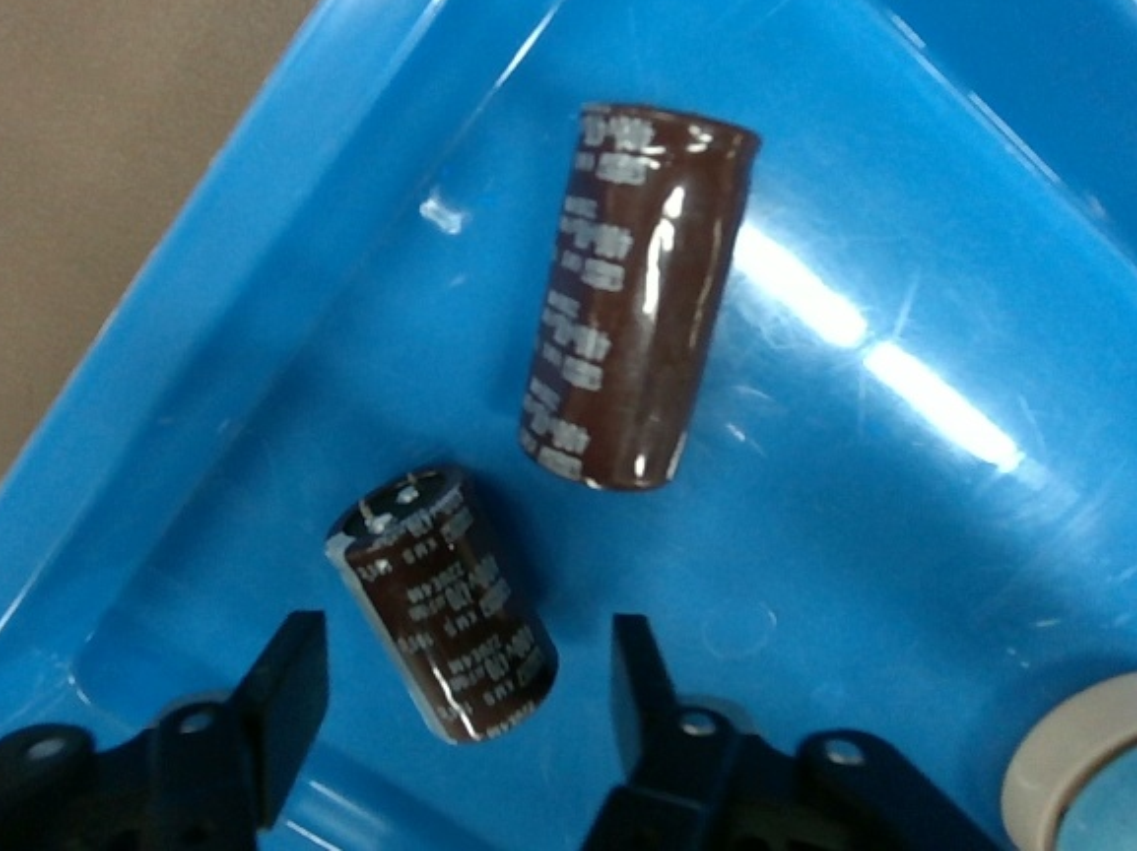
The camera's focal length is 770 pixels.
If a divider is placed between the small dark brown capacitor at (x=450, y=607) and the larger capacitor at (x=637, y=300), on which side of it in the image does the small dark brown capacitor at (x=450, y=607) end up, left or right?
left
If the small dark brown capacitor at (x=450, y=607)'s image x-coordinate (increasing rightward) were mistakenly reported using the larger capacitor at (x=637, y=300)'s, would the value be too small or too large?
too large
